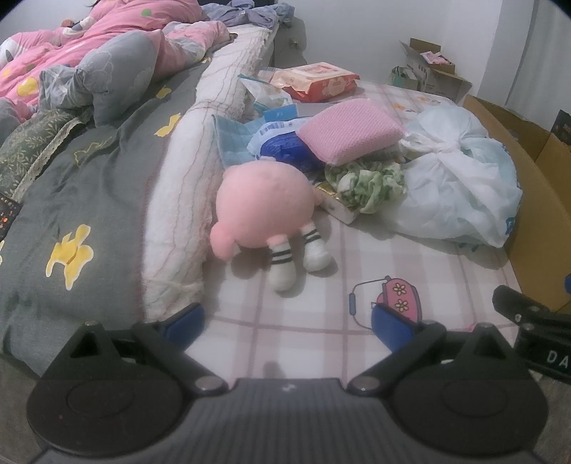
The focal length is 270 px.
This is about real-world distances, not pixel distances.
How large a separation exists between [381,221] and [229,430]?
0.292 m

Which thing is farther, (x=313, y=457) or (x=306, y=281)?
(x=306, y=281)

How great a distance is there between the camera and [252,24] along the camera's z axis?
1045mm

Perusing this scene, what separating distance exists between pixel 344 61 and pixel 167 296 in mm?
2000

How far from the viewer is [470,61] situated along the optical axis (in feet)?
3.641

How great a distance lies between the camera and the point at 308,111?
0.345m

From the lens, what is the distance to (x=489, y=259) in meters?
0.271

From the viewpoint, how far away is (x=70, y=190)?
262 millimetres

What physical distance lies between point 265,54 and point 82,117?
0.587 metres

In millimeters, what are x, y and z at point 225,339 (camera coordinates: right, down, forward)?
(-56, 83, 214)

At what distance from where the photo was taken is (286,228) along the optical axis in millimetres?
238

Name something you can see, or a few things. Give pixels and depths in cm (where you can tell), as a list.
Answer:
- white ridged blanket (186,178): 25.1 cm
- pink quilt (106,32)
- checked sheet (303,296): 24.3 cm
- grey quilt (93,186): 25.9 cm

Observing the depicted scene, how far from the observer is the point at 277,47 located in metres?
1.519

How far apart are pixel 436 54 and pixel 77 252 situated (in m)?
2.150

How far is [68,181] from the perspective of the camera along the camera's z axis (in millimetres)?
284

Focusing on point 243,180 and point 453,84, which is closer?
point 243,180

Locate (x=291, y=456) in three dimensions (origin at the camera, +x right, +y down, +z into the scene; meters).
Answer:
(0.000, 0.039, 0.037)

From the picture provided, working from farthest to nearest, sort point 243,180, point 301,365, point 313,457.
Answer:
point 243,180 → point 301,365 → point 313,457
